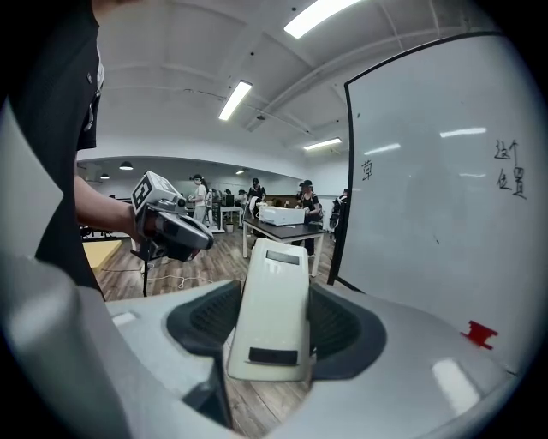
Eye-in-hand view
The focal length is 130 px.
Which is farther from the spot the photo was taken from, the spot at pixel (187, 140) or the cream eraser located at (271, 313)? The spot at pixel (187, 140)
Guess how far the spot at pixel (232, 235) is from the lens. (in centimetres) Approximately 425.0 centimetres
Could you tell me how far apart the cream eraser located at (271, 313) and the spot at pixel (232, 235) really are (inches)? Approximately 174.8 inches
